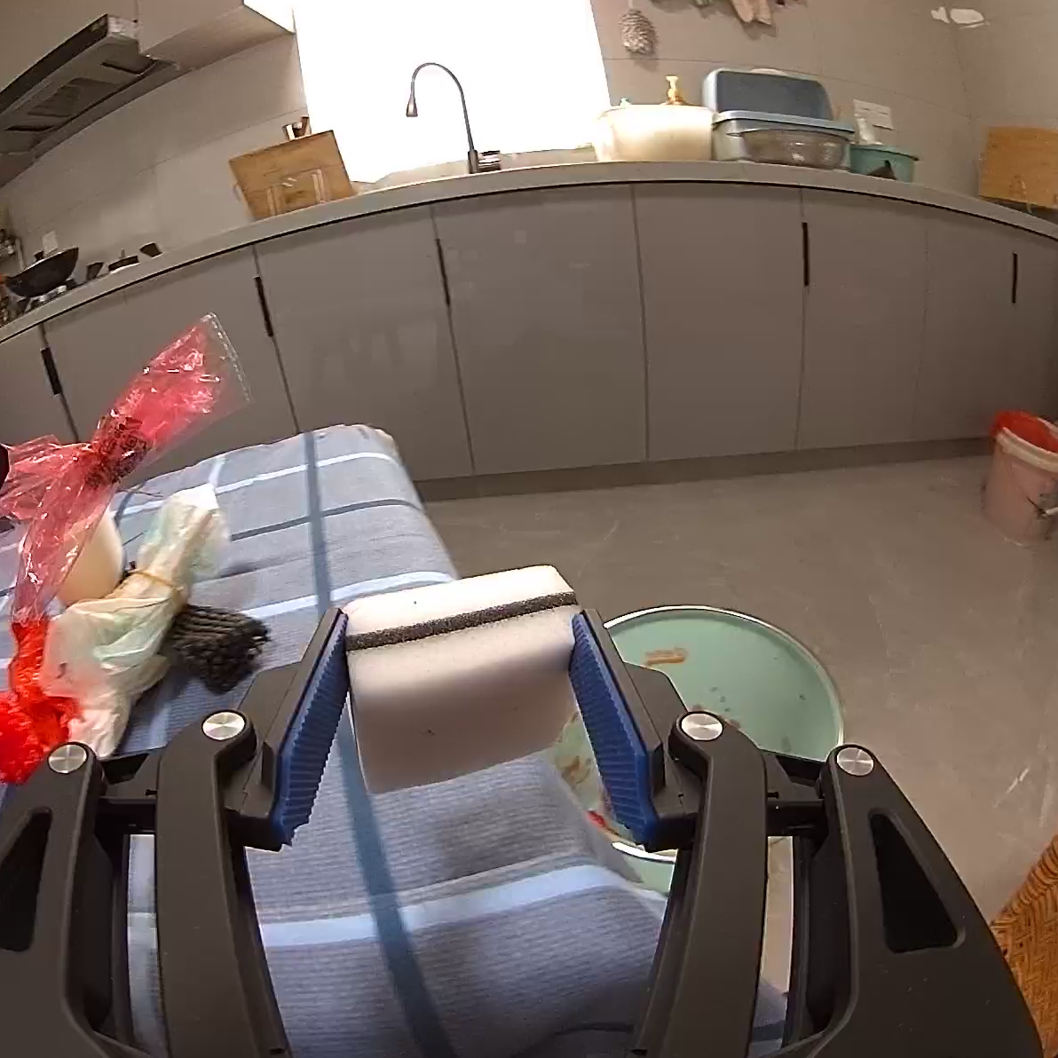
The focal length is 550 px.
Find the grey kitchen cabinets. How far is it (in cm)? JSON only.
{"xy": [544, 330], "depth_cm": 115.5}
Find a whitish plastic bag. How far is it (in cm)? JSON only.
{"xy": [135, 631], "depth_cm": 25.3}
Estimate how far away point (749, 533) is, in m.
1.08
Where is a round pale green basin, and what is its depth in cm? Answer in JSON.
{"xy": [765, 686], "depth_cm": 37.4}
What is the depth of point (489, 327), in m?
1.17
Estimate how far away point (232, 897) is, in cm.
4.4
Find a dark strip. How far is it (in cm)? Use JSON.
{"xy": [461, 622], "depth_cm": 11.7}
